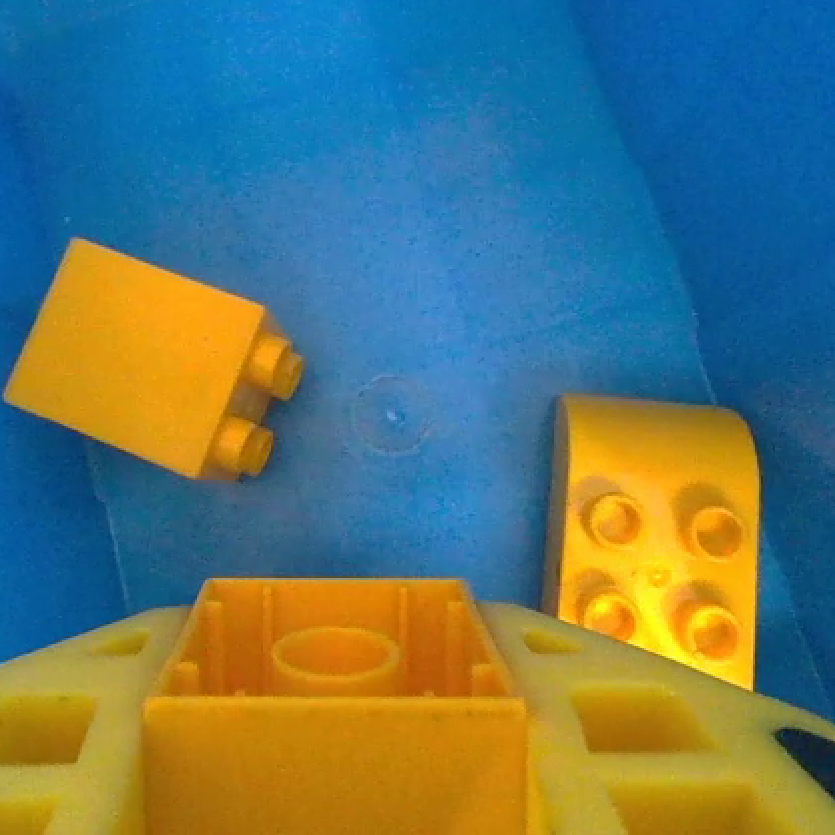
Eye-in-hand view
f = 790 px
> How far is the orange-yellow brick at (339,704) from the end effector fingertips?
30 millimeters.
